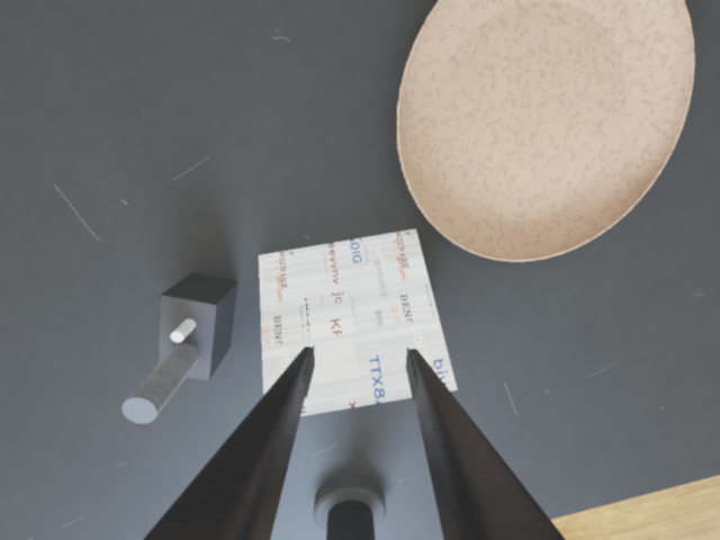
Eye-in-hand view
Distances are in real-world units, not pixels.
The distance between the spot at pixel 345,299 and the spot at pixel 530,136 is 20.6cm.
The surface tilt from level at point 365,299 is 41 degrees.
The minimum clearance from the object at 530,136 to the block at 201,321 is 17.4cm.
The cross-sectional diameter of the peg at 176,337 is 0.9cm.
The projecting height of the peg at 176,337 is 2.0cm.
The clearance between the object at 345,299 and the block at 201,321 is 2.5cm.
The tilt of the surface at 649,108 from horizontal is 24 degrees.
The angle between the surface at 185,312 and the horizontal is 0 degrees.
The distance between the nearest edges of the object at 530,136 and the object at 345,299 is 2.0cm.
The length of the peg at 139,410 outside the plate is 6.0cm.
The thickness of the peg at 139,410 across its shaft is 2.1cm.
